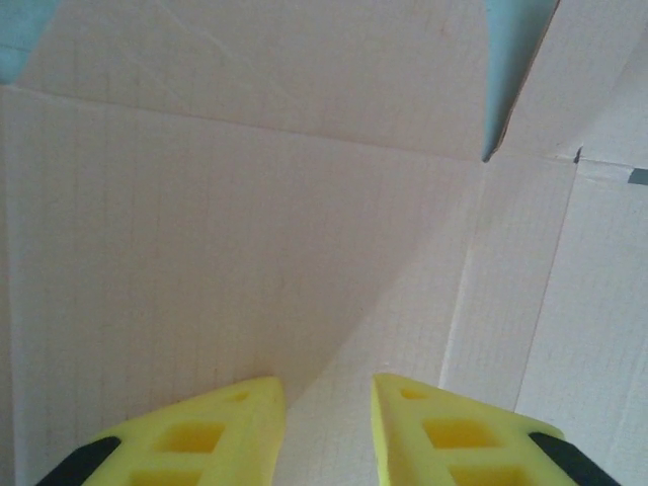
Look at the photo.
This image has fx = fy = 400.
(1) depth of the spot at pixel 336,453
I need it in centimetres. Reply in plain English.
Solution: The spot at pixel 336,453 appears at a camera distance of 10.5 cm.
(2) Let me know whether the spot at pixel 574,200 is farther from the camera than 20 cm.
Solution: no
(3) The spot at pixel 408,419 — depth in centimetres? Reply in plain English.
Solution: Relative to the camera, the spot at pixel 408,419 sits at a depth of 6.7 cm.
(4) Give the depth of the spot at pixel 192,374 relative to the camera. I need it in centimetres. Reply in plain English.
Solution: The spot at pixel 192,374 appears at a camera distance of 8.2 cm.
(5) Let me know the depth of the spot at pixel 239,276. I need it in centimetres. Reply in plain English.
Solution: The range from the camera to the spot at pixel 239,276 is 8.2 cm.
